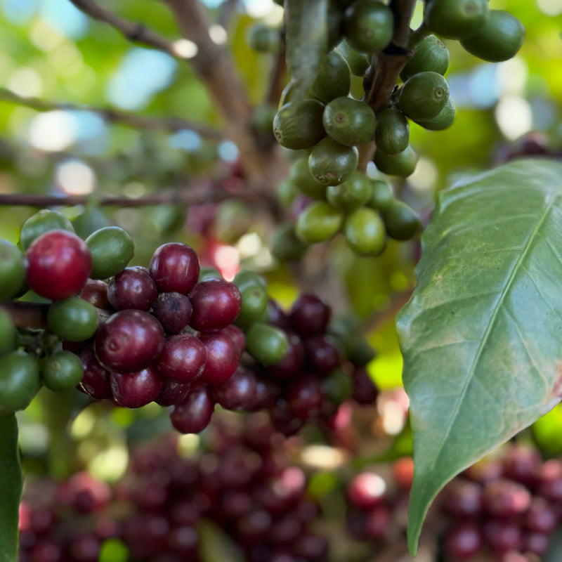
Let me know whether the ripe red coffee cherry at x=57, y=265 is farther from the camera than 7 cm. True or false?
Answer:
True.
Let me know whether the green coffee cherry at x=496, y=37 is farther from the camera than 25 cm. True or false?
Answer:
False.
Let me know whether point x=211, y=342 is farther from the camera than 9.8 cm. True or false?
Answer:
True.
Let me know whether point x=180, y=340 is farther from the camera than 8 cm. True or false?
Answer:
True.
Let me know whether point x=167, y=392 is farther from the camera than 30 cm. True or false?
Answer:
False.
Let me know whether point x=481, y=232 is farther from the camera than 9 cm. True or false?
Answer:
True.
